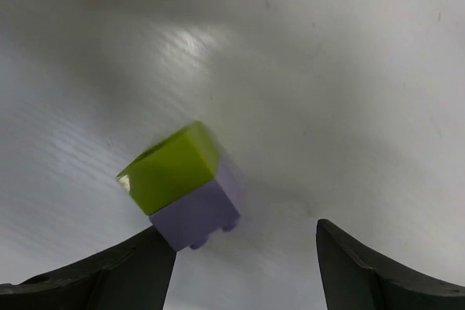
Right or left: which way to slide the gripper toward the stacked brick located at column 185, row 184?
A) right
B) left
B
